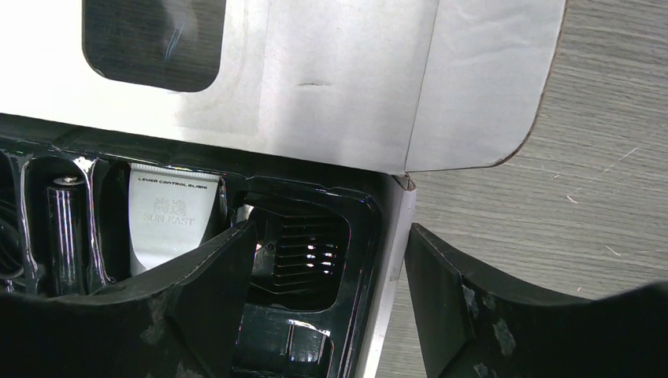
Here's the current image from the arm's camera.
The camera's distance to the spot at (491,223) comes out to 20.1 centimetres.
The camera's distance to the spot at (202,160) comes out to 13.5 centimetres.
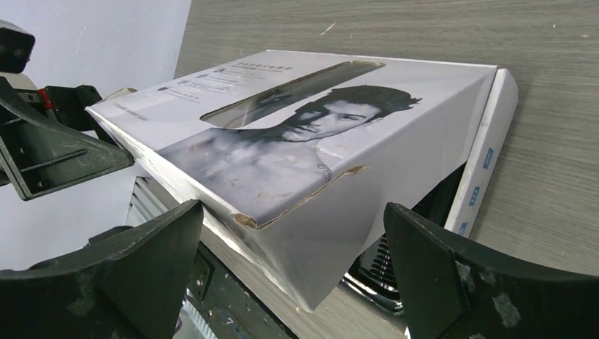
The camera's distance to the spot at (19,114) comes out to 24.5 centimetres.
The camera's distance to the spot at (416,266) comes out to 11.1 centimetres.
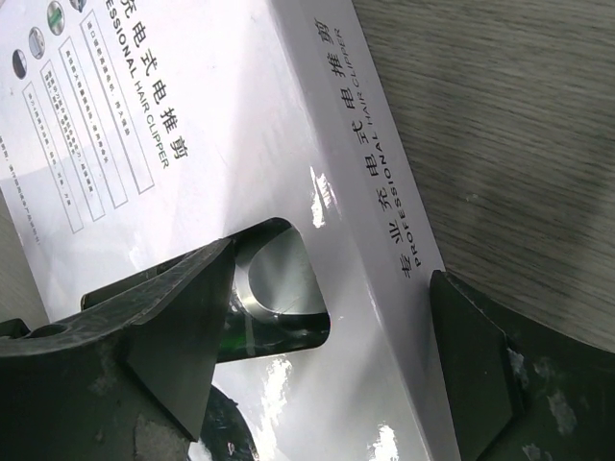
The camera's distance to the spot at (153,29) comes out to 16.7 centimetres.
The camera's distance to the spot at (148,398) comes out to 8.0 centimetres.
